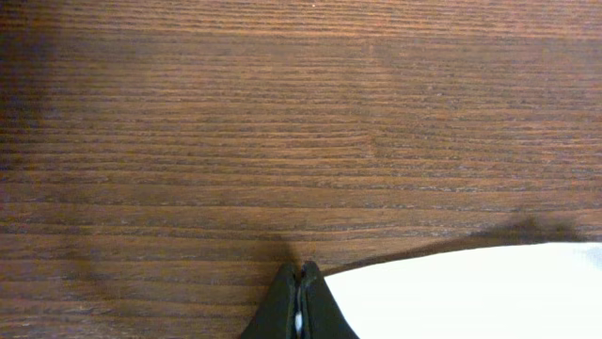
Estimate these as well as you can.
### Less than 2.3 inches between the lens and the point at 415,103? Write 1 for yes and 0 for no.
0

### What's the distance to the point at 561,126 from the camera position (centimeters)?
It's about 12.8 centimeters away.

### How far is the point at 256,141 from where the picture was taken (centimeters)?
Looks like 11.9 centimeters.

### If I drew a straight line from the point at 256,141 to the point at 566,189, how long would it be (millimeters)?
125 millimeters

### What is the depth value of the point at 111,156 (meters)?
The depth is 0.114 meters.

